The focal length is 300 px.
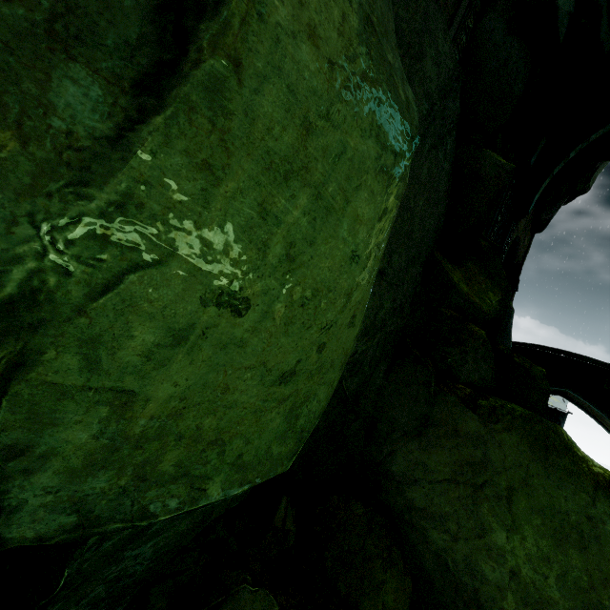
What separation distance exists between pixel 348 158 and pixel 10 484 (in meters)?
2.06

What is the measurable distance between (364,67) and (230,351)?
1.66 m

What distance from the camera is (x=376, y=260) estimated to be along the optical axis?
2.17 meters

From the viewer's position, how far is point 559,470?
392 centimetres

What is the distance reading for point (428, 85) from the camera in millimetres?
3695

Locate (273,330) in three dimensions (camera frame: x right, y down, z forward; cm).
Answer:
(-18, 14, 170)

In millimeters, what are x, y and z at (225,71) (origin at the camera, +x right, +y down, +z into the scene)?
(-284, -831, 1088)

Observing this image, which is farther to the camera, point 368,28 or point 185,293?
point 368,28

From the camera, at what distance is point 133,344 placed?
121 cm

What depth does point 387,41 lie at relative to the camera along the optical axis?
1.92 meters

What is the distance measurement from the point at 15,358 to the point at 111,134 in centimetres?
82

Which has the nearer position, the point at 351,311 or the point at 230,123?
the point at 230,123

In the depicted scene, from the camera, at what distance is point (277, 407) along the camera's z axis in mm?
2070

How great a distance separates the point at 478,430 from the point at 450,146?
4.19m

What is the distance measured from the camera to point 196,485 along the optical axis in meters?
1.80

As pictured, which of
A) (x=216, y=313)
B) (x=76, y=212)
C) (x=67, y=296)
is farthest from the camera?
(x=216, y=313)

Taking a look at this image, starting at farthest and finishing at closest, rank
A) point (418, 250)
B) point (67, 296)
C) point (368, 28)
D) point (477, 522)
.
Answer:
1. point (418, 250)
2. point (477, 522)
3. point (368, 28)
4. point (67, 296)

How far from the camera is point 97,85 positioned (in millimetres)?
1004

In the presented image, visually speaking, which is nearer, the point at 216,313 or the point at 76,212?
the point at 76,212

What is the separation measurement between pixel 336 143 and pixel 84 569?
10.1 feet

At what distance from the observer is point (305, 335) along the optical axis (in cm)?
189

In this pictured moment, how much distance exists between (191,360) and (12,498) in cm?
88

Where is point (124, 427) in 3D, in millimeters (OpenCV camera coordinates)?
(-814, 552, 1374)
